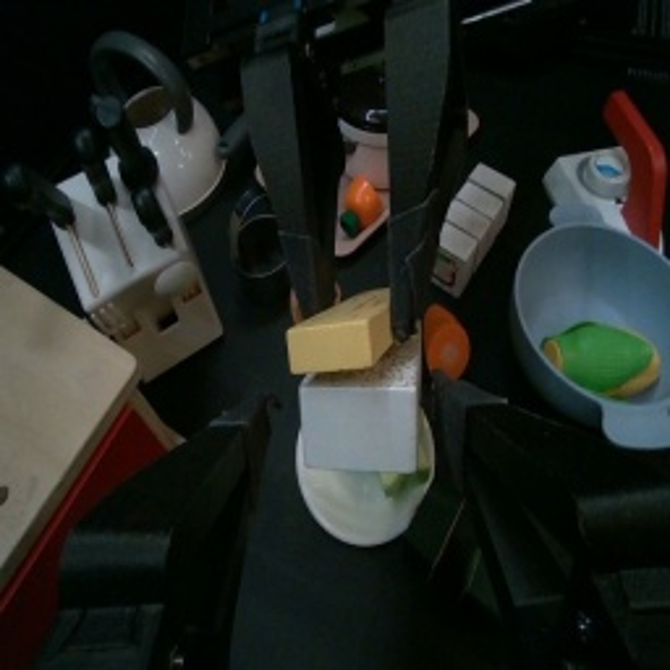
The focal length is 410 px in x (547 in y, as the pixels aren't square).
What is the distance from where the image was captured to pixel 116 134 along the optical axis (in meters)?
0.230

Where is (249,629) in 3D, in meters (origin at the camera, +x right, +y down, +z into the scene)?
(-0.056, 0.141, 0.262)

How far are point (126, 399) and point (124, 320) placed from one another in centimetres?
7.6

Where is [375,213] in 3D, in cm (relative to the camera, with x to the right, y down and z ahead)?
(3.9, -9.3, 40.9)

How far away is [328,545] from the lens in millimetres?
282

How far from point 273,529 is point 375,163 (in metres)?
0.282

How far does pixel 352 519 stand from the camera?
0.916ft

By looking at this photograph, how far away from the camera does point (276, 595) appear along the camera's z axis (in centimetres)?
27.1

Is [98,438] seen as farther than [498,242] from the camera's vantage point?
No

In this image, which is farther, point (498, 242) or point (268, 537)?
point (498, 242)

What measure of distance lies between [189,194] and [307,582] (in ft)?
1.038

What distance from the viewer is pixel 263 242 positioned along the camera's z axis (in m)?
0.377

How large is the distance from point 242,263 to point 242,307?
3.2 cm

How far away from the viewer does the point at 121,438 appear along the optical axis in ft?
0.761

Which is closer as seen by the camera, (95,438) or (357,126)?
(95,438)

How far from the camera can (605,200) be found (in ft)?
1.248

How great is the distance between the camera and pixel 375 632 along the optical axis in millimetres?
256

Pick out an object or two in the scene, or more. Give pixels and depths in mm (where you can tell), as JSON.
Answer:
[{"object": "white knife block", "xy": [116, 255], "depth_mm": 273}, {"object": "kettle", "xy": [147, 95]}, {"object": "white rice block", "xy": [370, 414]}]
